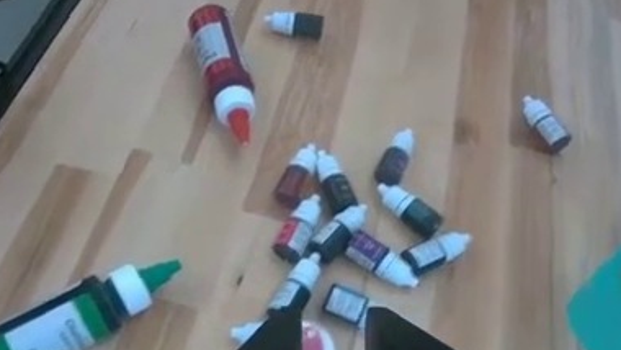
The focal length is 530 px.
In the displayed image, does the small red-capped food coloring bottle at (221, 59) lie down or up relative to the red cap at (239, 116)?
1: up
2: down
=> 1: up
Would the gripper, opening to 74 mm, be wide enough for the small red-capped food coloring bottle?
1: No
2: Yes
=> 2: Yes
